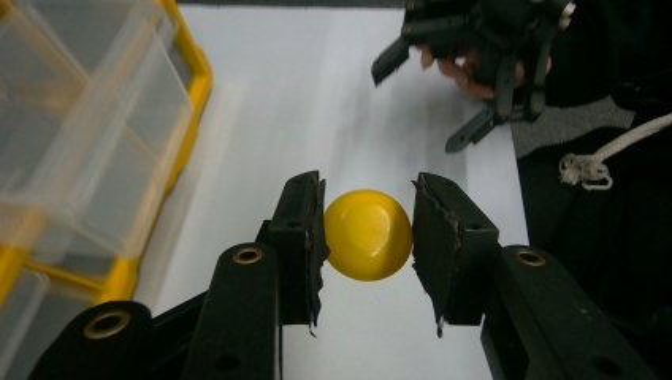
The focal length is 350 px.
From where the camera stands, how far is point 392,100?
0.392 m

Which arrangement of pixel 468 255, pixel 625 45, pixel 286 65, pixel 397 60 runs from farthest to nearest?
pixel 286 65, pixel 625 45, pixel 397 60, pixel 468 255

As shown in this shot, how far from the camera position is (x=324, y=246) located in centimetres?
8.8

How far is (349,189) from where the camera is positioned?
0.342 m

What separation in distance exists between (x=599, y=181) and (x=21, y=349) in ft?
1.708

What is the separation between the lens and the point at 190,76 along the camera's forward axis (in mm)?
378

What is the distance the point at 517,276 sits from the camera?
62mm

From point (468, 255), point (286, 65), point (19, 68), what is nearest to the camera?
point (468, 255)

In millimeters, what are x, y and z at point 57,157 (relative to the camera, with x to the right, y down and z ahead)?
(-104, -12, 128)

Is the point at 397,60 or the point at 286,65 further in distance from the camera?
the point at 286,65

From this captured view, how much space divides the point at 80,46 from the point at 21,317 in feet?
0.546

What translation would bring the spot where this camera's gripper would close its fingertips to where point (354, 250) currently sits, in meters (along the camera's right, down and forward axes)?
(-0.005, 0.008, -0.026)

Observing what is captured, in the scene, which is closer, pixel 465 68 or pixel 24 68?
pixel 24 68

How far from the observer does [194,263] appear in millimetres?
313

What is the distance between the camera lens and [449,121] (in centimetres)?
37.6

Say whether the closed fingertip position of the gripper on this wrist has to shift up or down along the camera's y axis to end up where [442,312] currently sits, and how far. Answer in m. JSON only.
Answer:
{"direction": "down", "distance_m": 0.020}

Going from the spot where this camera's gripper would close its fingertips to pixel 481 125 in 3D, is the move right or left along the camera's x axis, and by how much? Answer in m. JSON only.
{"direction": "right", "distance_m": 0.097}

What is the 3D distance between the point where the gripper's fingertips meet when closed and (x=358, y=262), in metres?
0.029

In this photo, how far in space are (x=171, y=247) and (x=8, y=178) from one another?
0.508ft

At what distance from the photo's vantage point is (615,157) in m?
0.367

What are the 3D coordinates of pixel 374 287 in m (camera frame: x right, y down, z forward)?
(0.033, 0.084, 0.297)

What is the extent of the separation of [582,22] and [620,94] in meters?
0.106

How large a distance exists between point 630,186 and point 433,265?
1.256 ft

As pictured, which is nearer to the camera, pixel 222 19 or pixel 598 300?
pixel 598 300

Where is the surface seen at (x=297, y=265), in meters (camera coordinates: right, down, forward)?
(-0.008, 0.016, 0.074)

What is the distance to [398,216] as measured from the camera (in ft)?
0.304

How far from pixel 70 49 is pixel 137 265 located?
7.03 inches
